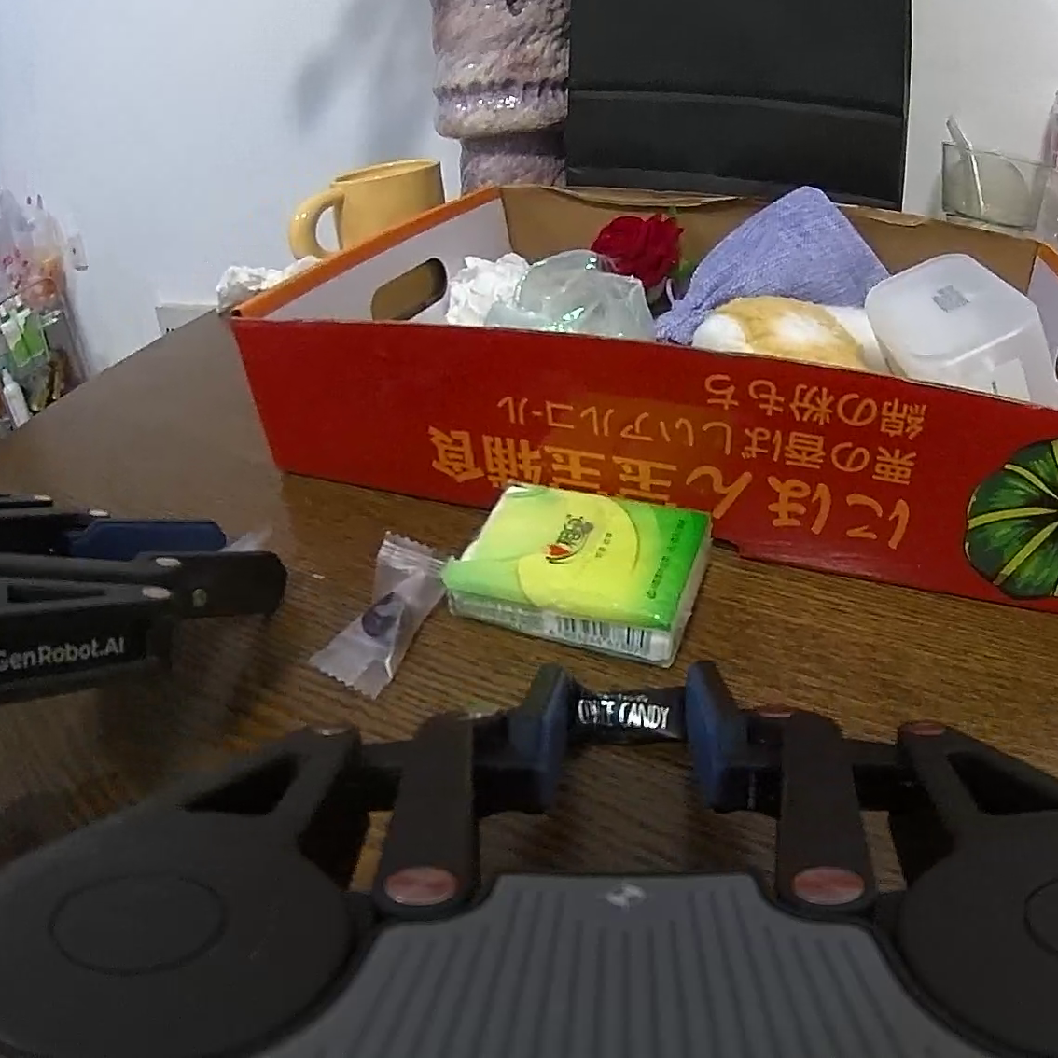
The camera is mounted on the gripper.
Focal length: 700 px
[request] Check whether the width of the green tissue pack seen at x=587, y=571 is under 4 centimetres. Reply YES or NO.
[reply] NO.
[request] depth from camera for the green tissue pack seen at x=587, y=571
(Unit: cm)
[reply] 18.4 centimetres.
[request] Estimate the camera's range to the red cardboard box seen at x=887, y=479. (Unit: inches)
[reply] 7.1 inches.
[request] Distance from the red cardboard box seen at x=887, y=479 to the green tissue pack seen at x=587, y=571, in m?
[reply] 0.086 metres.
